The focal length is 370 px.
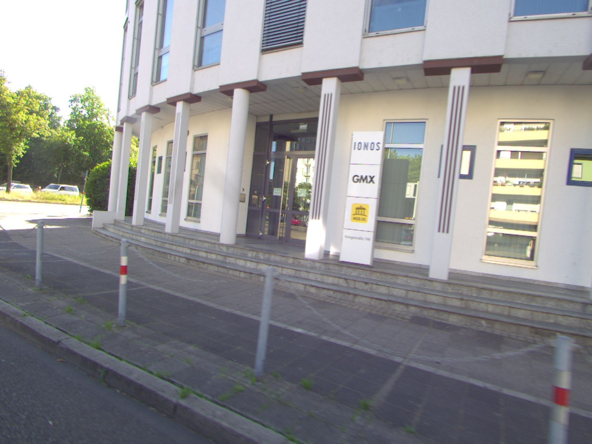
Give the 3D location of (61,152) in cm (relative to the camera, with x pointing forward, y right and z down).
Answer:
(5809, -3639, -1037)

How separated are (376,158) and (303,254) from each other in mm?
2667

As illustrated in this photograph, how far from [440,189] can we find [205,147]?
26.8ft

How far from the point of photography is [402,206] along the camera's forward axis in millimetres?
7993

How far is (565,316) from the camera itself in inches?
202

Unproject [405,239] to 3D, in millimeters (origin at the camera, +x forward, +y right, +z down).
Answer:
(7919, 2398, 379)

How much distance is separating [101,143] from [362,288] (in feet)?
235

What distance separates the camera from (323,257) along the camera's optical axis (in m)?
7.38

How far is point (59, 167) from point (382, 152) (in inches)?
2633

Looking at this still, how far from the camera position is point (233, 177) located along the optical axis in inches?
335

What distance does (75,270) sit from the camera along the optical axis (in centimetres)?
688

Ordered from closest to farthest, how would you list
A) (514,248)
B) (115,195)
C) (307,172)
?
(514,248), (307,172), (115,195)

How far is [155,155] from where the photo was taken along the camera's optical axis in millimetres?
14870

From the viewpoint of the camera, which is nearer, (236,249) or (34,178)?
(236,249)

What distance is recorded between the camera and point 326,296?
6.23 m

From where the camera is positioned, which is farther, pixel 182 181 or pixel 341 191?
pixel 182 181

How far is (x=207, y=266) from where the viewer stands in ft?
25.5

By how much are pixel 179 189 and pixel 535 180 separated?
8.46m

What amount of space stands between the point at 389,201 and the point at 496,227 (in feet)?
7.26

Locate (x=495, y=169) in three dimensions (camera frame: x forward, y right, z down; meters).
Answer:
(7.11, 3.92, -1.00)

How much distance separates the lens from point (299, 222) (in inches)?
554

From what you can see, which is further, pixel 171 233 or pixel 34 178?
pixel 34 178

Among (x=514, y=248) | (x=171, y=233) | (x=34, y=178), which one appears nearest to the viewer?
(x=514, y=248)
